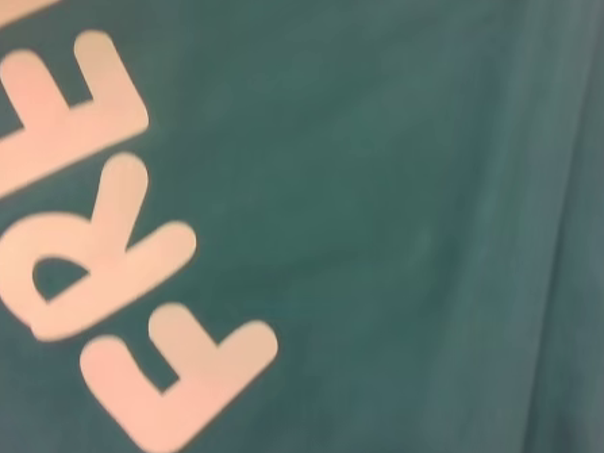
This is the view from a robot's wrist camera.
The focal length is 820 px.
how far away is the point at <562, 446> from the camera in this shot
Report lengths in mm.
~249 millimeters.

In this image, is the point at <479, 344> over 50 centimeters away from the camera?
No.

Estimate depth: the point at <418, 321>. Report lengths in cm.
~24.0 centimeters.

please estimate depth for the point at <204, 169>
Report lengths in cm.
~22.5 centimeters.

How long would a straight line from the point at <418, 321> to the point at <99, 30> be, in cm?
~12.2 centimeters.

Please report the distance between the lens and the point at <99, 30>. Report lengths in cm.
~22.3 centimeters.

